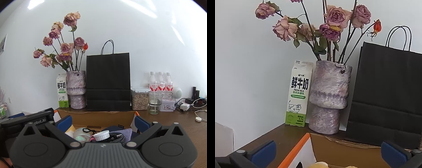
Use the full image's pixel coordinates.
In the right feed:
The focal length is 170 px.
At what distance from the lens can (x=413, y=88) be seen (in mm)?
459

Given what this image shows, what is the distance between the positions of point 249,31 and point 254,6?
13.7 centimetres

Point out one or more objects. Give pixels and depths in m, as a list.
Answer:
- cardboard box (348, 151): 0.315 m

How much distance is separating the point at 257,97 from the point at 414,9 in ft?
2.587

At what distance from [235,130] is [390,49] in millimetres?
810

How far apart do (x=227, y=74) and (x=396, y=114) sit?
797 millimetres

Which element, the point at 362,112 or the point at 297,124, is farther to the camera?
the point at 297,124

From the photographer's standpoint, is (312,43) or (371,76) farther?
(312,43)

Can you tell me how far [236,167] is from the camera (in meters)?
0.075

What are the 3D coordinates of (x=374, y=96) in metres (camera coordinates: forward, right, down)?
(0.498, 0.174, 0.037)

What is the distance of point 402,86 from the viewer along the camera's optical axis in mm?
474

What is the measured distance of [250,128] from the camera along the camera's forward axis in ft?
2.433

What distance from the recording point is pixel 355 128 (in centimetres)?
50.5

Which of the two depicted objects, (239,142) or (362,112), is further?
(239,142)

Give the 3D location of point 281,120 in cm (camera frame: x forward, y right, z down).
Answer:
(69.6, -16.3, 15.7)

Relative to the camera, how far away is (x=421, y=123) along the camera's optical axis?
1.455ft

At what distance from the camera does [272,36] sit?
2.304ft

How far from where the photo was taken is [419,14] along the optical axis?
543mm
